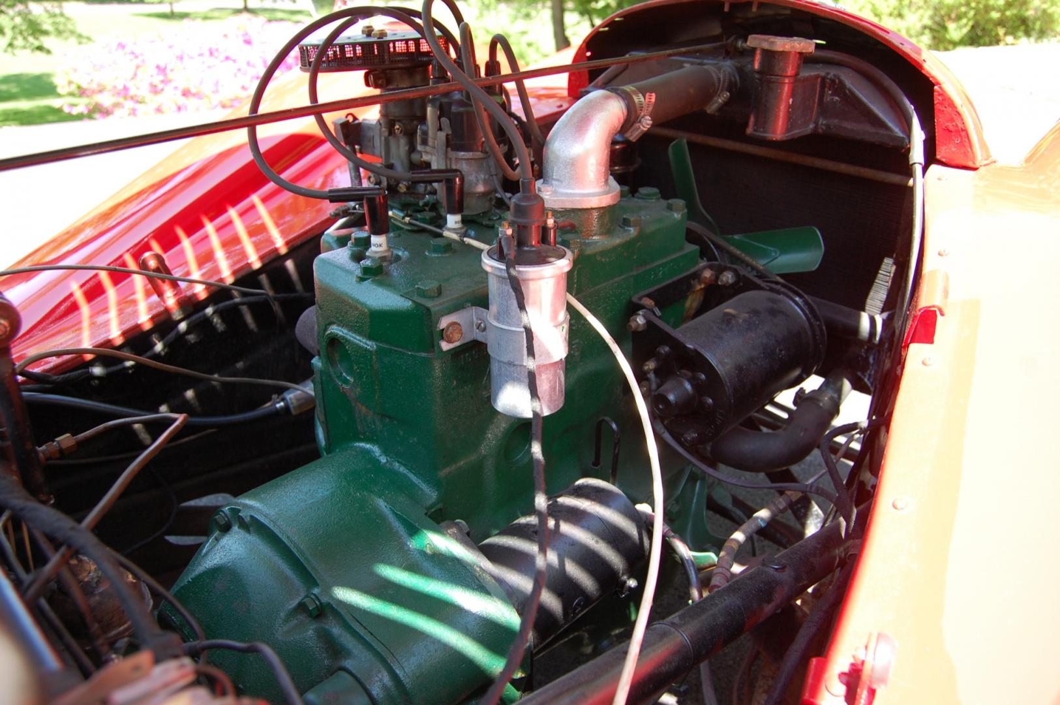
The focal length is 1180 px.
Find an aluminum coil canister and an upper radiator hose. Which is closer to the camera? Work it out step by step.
Aluminum coil canister: pixel (514, 336), depth ≈ 83.4 cm
Upper radiator hose: pixel (624, 119), depth ≈ 98.9 cm
Comparison: 83.4 < 98.9
Closer: aluminum coil canister
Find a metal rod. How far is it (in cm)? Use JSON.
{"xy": [788, 159], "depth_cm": 122.2}
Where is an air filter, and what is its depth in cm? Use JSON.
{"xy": [369, 51], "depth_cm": 99.9}
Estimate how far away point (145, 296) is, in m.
1.172
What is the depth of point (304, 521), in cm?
87.3
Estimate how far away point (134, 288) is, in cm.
118.4
